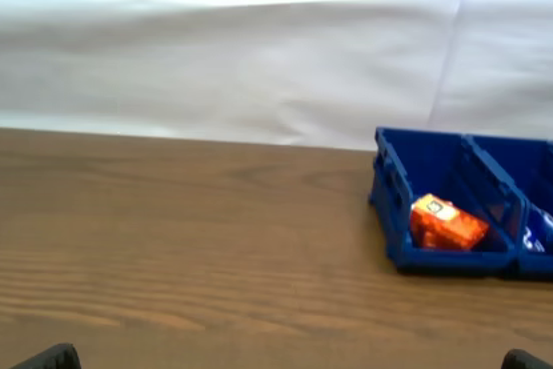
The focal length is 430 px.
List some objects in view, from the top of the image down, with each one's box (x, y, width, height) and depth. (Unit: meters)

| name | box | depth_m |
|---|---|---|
| blue plastic bin | [370, 128, 154, 146] | 0.478 |
| orange snack packet | [409, 194, 80, 56] | 0.387 |

